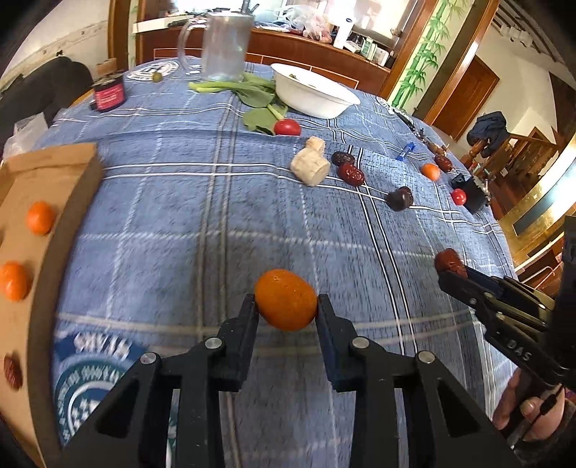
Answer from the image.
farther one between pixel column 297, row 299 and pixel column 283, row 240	Pixel column 283, row 240.
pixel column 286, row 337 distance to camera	13.6cm.
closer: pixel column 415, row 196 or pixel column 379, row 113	Pixel column 415, row 196.
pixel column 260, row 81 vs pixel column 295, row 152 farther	Pixel column 260, row 81.
